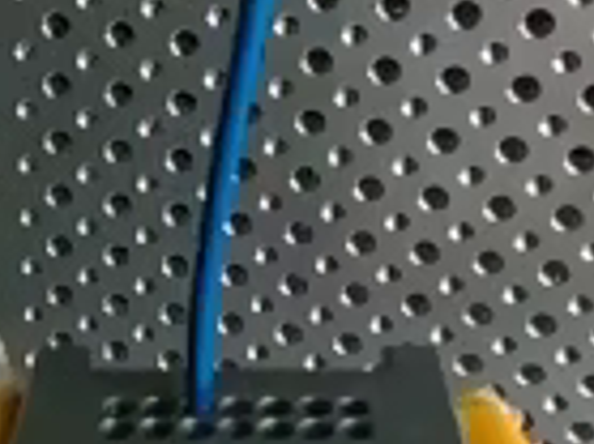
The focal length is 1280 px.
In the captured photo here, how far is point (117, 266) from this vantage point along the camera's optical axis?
43.0 centimetres

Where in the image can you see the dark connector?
(241, 437)

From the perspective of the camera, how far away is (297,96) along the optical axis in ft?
1.271

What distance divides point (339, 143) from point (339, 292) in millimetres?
55

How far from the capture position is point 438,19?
37.0 cm

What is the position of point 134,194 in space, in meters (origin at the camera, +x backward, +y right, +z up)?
(-0.414, -0.053, 0.009)

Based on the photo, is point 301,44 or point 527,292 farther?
point 527,292

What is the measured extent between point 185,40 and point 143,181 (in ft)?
0.170

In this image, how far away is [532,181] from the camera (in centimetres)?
39.5

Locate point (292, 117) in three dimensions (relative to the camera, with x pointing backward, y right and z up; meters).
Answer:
(-0.392, -0.001, 0.032)

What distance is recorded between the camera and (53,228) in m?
0.426

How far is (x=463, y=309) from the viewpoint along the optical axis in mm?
418

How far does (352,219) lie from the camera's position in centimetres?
40.7

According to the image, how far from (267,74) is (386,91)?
0.036 metres

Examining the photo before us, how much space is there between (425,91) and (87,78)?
10.3cm

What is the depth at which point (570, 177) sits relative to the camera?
1.275 feet
